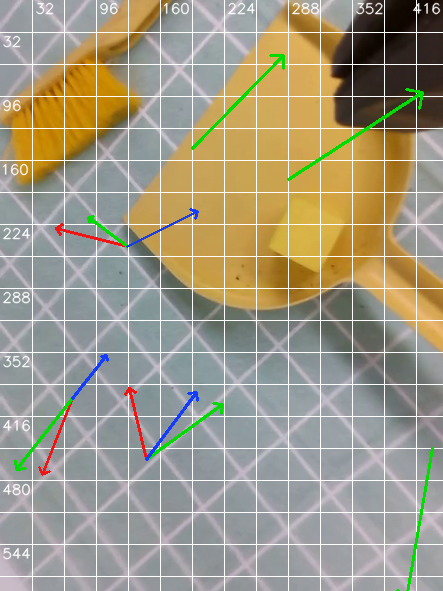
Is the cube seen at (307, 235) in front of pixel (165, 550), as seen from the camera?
yep

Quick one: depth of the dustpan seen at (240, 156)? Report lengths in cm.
approx. 39.3 centimeters

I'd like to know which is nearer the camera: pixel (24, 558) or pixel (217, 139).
pixel (217, 139)

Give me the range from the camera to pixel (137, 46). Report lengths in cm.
approx. 41.5 centimeters

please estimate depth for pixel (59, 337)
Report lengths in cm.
approx. 45.1 centimeters

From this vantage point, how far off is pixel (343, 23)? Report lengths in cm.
approx. 36.8 centimeters

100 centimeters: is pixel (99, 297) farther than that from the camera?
nope

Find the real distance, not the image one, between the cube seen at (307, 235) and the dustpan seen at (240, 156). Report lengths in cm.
approx. 7.8 centimeters

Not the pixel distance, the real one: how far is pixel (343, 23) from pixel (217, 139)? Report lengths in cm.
approx. 11.2 centimeters

